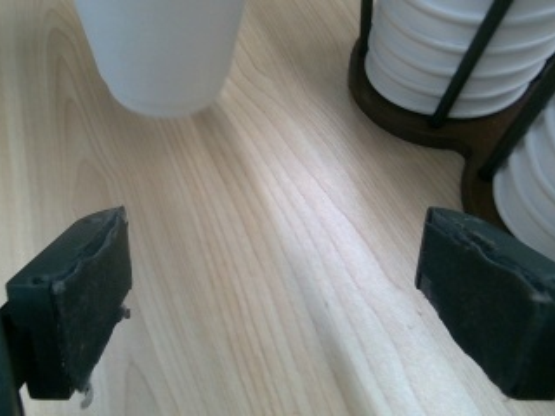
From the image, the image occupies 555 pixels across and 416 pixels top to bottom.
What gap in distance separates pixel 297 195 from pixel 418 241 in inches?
2.52

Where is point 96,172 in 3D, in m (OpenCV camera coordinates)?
(-0.110, -0.021, 0.218)

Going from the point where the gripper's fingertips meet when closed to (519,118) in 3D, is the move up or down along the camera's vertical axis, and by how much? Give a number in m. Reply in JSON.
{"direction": "up", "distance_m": 0.042}

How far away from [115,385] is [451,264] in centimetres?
15.0

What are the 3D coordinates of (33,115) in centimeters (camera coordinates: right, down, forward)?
(-16.8, -6.4, 24.5)

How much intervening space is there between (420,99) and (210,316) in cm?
15.2

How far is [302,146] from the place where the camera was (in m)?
0.220

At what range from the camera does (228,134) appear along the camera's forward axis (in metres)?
0.227

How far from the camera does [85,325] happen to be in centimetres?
6.6

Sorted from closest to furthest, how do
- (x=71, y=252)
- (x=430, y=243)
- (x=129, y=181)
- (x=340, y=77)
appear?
(x=71, y=252) < (x=430, y=243) < (x=129, y=181) < (x=340, y=77)

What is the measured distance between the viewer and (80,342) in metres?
0.065

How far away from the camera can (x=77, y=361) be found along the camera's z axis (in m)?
0.064

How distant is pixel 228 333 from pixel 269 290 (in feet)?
0.091

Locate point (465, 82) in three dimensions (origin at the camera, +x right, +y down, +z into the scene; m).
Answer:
(0.084, -0.056, 0.176)

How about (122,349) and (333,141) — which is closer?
(122,349)

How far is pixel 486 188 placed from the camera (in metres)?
0.188

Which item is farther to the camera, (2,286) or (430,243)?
(2,286)

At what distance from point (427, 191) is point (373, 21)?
0.093 m

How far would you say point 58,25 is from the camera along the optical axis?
0.951 ft

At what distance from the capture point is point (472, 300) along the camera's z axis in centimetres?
8.1

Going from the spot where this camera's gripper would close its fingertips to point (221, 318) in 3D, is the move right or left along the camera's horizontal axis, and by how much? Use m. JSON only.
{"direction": "left", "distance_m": 0.025}

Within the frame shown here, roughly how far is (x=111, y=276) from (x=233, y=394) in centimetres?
10.7

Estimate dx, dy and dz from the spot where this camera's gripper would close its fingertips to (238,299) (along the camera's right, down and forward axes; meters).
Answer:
(-0.017, 0.037, 0.067)

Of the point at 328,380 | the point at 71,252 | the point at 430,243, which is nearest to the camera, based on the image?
the point at 71,252

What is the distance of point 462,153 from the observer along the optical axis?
0.683 feet

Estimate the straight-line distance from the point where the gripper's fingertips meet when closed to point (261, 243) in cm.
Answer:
8.1

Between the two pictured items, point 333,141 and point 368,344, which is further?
point 333,141
